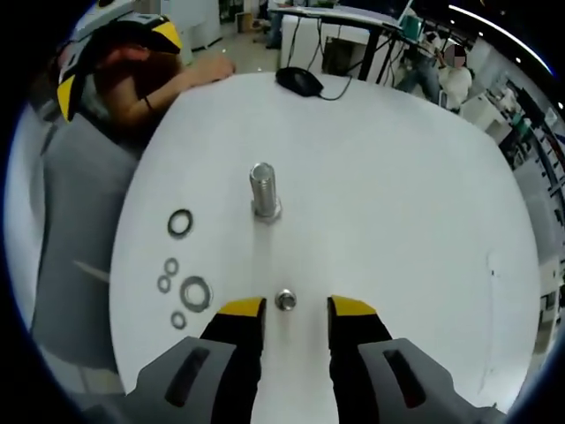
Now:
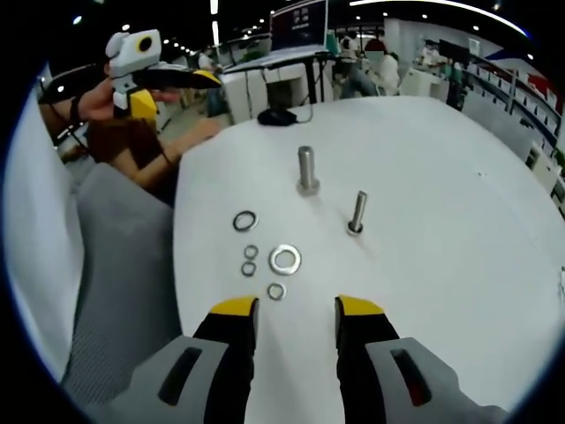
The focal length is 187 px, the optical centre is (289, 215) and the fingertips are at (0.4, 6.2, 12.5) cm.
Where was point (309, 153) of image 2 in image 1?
[266, 182]
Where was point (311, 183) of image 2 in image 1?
[264, 213]
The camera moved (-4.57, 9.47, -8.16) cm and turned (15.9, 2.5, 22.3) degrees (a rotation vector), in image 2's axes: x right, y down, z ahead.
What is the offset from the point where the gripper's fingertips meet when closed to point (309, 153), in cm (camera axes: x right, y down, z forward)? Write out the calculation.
Same point in image 1: (266, 182)
Lens distortion: small
Without the rotation = (266, 182) rotated by (-15.9, -2.5, -22.3) degrees = (257, 246)
Shift in y = 246 - 153 = 93 px
Pixels from centre = 246 - 215 = 31 px
Depth = (focal length * move down - pixels from centre * move ahead) / shift = (187 * 9.47 - 31 * (-8.16)) / 93 = (1770.89 - (-252.96)) / 93 = 2023.85 / 93 = 21.8 cm
Right of the camera: about 2.4 cm
Down from the camera: about -7.5 cm
Offset = (right, down, depth) - fingertips = (2.4, -7.5, 21.8) - (0.4, 6.2, 12.5) = (2.0, -13.7, 9.3) cm
Between the fingers? no
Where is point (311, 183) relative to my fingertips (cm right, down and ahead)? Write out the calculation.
Same point in image 1: (264, 213)
Lens distortion: small
Without the rotation = (264, 213) rotated by (-15.9, -2.5, -22.3) degrees = (266, 277)
Shift in y = 277 - 183 = 94 px
Pixels from centre = 277 - 215 = 62 px
Depth = (focal length * move down - pixels from centre * move ahead) / shift = (187 * 9.47 - 62 * (-8.16)) / 94 = (1770.89 - (-505.92)) / 94 = 2276.81 / 94 = 24.2 cm
Right of the camera = (x - centre x) * depth / focal length = (311 - 289) * 24.2 / 187 = 2.8 cm
Down from the camera = (y - centre y) * depth / focal length = (183 - 215) * 24.2 / 187 = -4.1 cm
Offset = (right, down, depth) - fingertips = (2.8, -4.1, 24.2) - (0.4, 6.2, 12.5) = (2.4, -10.3, 11.7) cm
Between the fingers? no
